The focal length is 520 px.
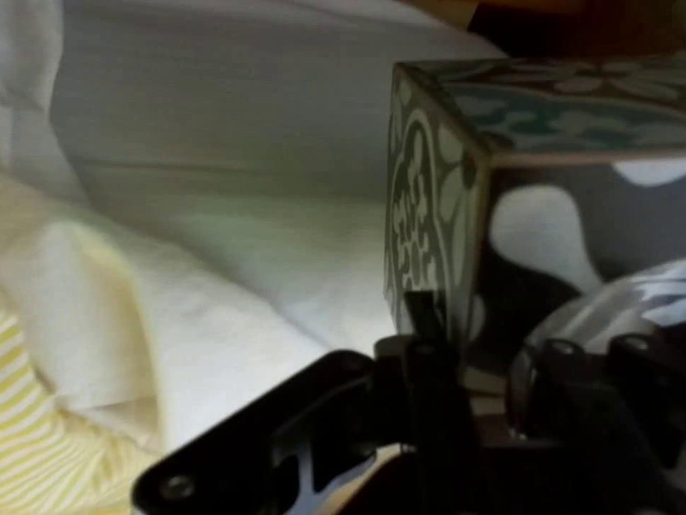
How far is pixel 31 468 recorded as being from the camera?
23.8 cm

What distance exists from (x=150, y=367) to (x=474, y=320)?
0.174 m

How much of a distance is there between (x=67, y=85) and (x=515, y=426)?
10.96 inches

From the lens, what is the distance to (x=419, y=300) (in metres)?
0.159

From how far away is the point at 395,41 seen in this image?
1.273ft

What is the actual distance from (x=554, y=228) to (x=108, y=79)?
0.848 ft

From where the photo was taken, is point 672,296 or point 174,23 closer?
point 672,296

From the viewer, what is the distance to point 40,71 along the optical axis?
26.3 centimetres

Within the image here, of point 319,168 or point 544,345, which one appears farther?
point 319,168

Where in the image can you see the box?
(429,179)

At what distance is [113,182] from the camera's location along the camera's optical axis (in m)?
0.251

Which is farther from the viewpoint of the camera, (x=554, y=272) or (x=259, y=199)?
(x=259, y=199)

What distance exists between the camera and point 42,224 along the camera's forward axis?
212mm

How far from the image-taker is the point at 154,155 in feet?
0.871

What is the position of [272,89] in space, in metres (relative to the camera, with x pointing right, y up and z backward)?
(-0.042, 0.100, -0.314)

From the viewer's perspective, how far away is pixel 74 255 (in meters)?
0.219

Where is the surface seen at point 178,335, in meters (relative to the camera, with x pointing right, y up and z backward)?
(-0.076, -0.036, -0.240)

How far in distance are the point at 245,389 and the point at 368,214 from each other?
115 mm
